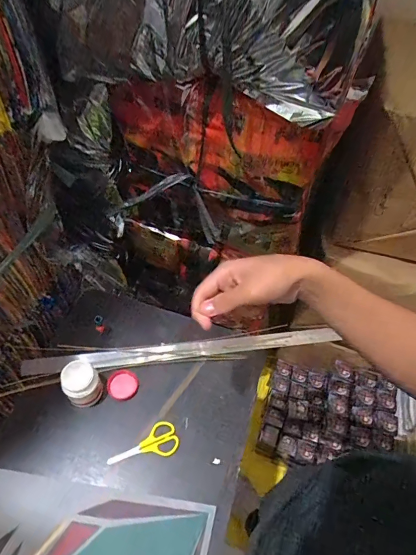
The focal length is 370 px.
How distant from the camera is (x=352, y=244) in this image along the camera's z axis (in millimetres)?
928

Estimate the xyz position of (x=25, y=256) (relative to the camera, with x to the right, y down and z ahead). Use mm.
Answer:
(-357, -41, 722)

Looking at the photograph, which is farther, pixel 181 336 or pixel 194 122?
pixel 181 336

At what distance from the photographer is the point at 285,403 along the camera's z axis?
4.223 ft

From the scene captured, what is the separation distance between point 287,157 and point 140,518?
0.60m

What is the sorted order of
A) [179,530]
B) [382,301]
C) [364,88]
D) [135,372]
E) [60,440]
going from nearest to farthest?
[382,301], [364,88], [179,530], [60,440], [135,372]

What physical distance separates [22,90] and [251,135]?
0.36m

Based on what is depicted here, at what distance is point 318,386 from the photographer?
130.1 cm

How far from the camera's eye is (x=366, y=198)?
31.57 inches

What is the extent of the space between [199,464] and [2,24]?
721 mm

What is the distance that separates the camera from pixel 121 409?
649 mm

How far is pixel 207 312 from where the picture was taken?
1.408ft

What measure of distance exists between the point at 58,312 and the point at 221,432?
0.47 m

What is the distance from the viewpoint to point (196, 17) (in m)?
0.45

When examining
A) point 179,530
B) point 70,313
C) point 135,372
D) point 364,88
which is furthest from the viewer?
point 70,313

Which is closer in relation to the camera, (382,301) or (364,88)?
(382,301)

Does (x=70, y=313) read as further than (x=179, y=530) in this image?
Yes

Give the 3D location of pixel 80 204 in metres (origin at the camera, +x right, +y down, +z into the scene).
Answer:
(-0.320, -0.182, 0.923)

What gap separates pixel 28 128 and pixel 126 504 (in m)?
0.62

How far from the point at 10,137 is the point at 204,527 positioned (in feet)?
2.21

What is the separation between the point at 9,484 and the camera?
1.816 feet

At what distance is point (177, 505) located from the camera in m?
0.57

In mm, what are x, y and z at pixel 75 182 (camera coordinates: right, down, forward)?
(-315, -227, 875)
